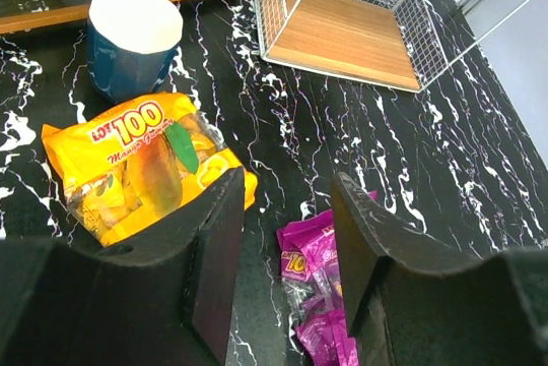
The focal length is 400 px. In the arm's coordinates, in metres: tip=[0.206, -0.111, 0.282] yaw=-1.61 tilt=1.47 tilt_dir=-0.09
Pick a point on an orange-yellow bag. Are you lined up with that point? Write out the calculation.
Orange-yellow bag: pixel (137, 163)
Where the gripper would land, going straight down: (157, 300)
Error right in the picture ≈ -0.047 m
Error up in the picture ≈ 0.104 m
Picture right, in the arm's axes = (cos(yaw), sin(yaw)) = (cos(-1.61), sin(-1.61)) = (-0.039, -0.999)
Picture up, in the arm's axes = (-sin(yaw), cos(yaw)) = (0.999, -0.039)
Move = error right × picture right + error up × picture up = -0.047 × (-0.039, -0.999) + 0.104 × (0.999, -0.039) = (0.106, 0.043) m
Target = tip + move = (0.206, -0.111) + (0.106, 0.043) = (0.312, -0.068) m
Distance to move = √(0.106² + 0.043²) = 0.114 m
Lined up (within 0.02 m)? 0.114 ≥ 0.02, so no
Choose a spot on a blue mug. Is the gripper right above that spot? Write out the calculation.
Blue mug: pixel (135, 25)
Where the gripper would land, going straight down: (157, 300)
Error right in the picture ≈ -0.081 m
Error up in the picture ≈ 0.208 m
Picture right, in the arm's axes = (cos(yaw), sin(yaw)) = (cos(-1.61), sin(-1.61)) = (-0.039, -0.999)
Picture up, in the arm's axes = (-sin(yaw), cos(yaw)) = (0.999, -0.039)
Move = error right × picture right + error up × picture up = -0.081 × (-0.039, -0.999) + 0.208 × (0.999, -0.039) = (0.211, 0.073) m
Target = tip + move = (0.206, -0.111) + (0.211, 0.073) = (0.417, -0.038) m
Distance to move = √(0.211² + 0.073²) = 0.223 m
Lined up (within 0.02 m)? 0.223 ≥ 0.02, so no
